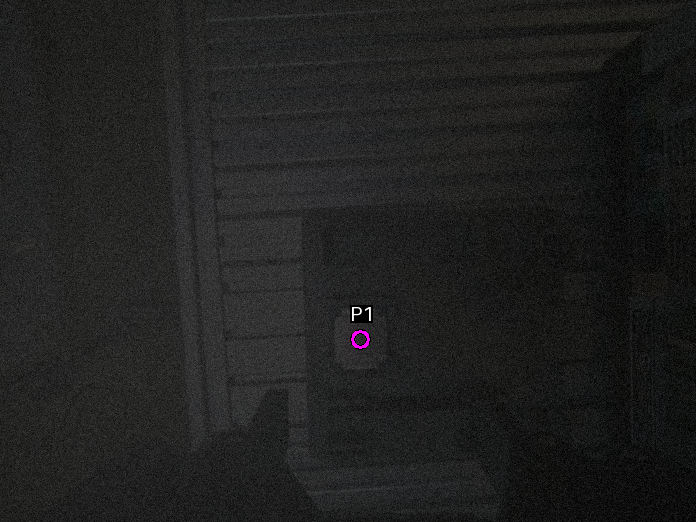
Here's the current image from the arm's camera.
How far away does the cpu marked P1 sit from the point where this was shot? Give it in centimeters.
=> 33.7
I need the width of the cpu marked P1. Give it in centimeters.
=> 4.2
